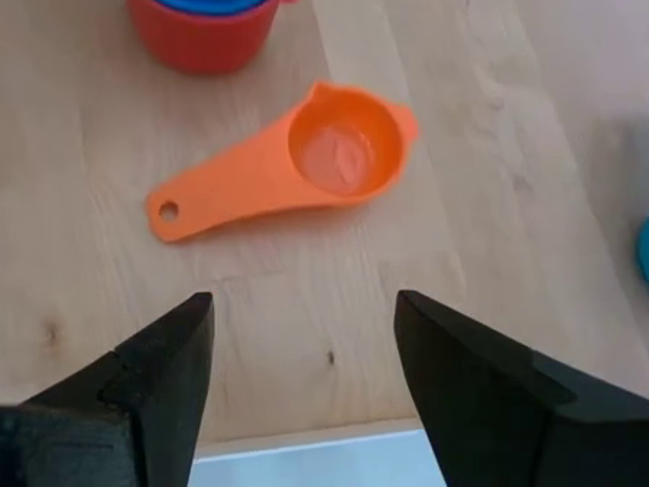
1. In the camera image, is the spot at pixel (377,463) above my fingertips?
no
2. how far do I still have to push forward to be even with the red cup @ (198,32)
0.141 m
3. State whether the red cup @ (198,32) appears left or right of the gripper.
left
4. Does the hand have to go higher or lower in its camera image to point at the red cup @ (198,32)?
up
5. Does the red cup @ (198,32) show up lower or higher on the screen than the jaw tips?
higher
